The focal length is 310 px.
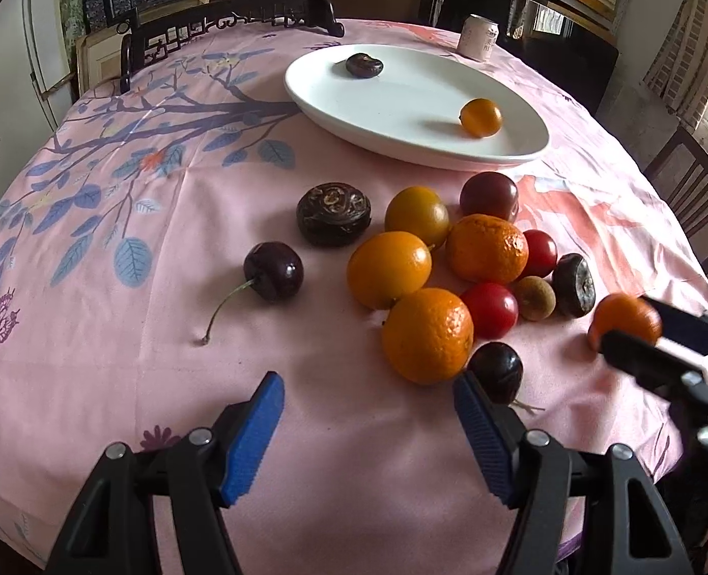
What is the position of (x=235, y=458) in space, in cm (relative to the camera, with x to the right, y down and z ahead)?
(-3.2, 4.5, 6.9)

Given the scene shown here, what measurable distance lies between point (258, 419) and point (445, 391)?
3.31 inches

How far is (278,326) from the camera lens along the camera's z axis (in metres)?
0.146

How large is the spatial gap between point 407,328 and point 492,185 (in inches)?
4.43

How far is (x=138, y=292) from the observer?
0.146m

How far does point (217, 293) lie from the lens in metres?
0.151

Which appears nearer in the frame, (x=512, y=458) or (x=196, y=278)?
(x=512, y=458)

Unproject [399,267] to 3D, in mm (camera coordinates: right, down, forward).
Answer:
(19, -9, 134)

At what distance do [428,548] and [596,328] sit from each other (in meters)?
0.123

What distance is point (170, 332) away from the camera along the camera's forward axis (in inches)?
5.40

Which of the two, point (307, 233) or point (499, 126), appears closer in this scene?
point (307, 233)

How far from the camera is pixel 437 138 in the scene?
0.235 m

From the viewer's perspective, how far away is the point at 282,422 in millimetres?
121

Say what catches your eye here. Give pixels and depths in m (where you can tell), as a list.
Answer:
- white plate (520, 155)
- dark fruit (363, 65): 0.277 m
- tangerine (622, 318): 0.099 m
- wooden chair (698, 200)
- carved black stand (226, 17)
- cherry (273, 271): 0.138 m

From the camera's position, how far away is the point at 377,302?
0.450ft

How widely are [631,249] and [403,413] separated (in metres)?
0.265

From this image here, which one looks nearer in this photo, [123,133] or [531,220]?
[531,220]

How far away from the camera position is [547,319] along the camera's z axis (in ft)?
0.528
